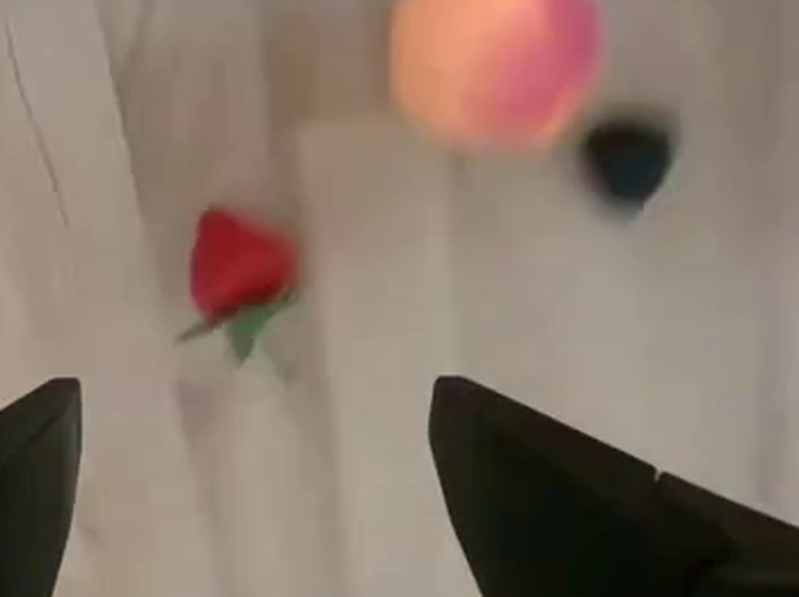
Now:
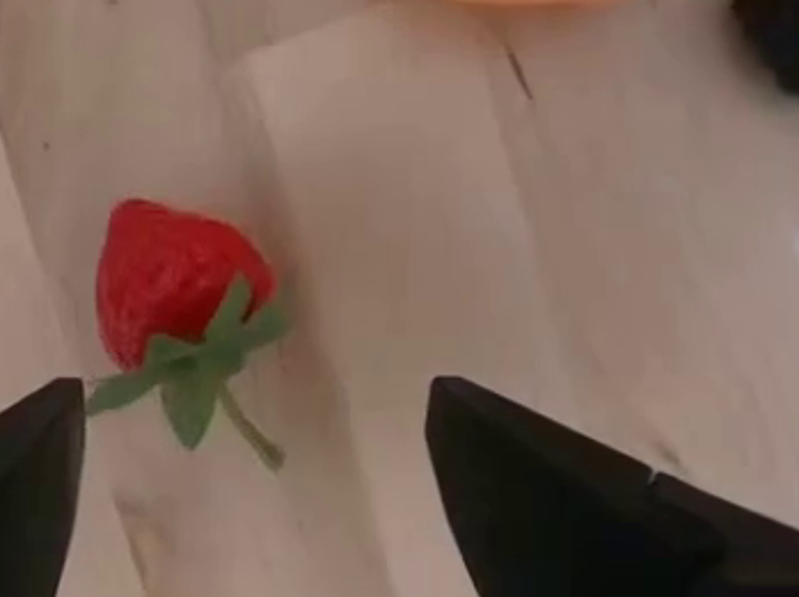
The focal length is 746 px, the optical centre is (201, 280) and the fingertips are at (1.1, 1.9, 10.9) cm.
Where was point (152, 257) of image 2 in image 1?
[230, 256]
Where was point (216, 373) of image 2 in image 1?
[257, 320]
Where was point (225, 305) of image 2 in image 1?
[273, 293]
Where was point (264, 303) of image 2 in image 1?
[293, 292]
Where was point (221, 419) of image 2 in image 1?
[258, 349]
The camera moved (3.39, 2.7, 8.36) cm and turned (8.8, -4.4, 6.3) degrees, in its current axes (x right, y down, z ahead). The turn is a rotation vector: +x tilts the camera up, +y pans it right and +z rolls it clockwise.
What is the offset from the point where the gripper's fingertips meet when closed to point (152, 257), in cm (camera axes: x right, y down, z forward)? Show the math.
In image 1: (230, 256)
Lens distortion: small
Without the rotation = (230, 256) rotated by (-8.8, 4.4, -6.3) degrees = (292, 365)
Shift in x = 292 − 152 = 140 px
Pixels from centre = 292 − 201 = 91 px
Depth = (focal length × move right − pixels from centre × move ahead) ÷ shift = (746 × 3.39 − 91 × 8.36) ÷ 140 = (2528.94 − 760.76) ÷ 140 = 1768.18 ÷ 140 = 12.6 cm
Right of the camera = (x − centre x) × depth ÷ focal length = (152 − 201) × 12.6 ÷ 746 = -0.8 cm
Down from the camera = (y − centre y) × depth ÷ focal length = (257 − 280) × 12.6 ÷ 746 = -0.4 cm
Offset = (right, down, depth) − fingertips = (-0.8, -0.4, 12.6) − (1.1, 1.9, 10.9) = (-1.9, -2.3, 1.7) cm
Between the fingers? no
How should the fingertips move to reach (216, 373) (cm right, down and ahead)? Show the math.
In image 1: (257, 320)
Lens distortion: small
Without the rotation = (257, 320) rotated by (-8.8, 4.4, -6.3) degrees = (327, 428)
Shift in x = 327 − 216 = 111 px
Pixels from centre = 327 − 201 = 126 px
Depth = (focal length × move right − pixels from centre × move ahead) ÷ shift = (746 × 3.39 − 126 × 8.36) ÷ 111 = (2528.94 − 1053.36) ÷ 111 = 1475.58 ÷ 111 = 13.3 cm
Right of the camera = (x − centre x) × depth ÷ focal length = (216 − 201) × 13.3 ÷ 746 = 0.3 cm
Down from the camera = (y − centre y) × depth ÷ focal length = (373 − 280) × 13.3 ÷ 746 = 1.7 cm
Offset = (right, down, depth) − fingertips = (0.3, 1.7, 13.3) − (1.1, 1.9, 10.9) = (-0.8, -0.2, 2.4) cm
Between the fingers? no
